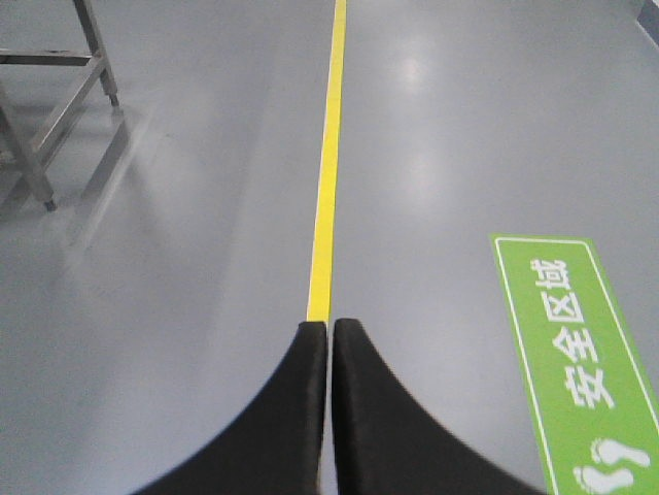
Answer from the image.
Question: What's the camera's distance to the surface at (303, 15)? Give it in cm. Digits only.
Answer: 248

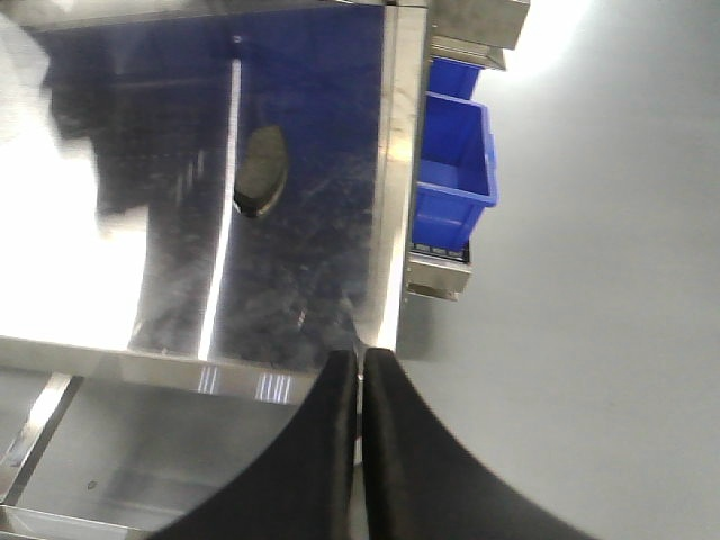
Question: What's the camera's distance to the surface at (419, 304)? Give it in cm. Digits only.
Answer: 137

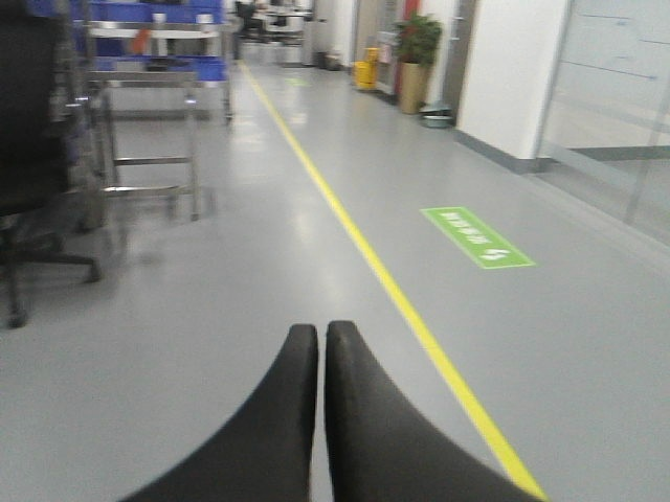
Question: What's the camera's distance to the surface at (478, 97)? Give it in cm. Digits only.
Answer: 418

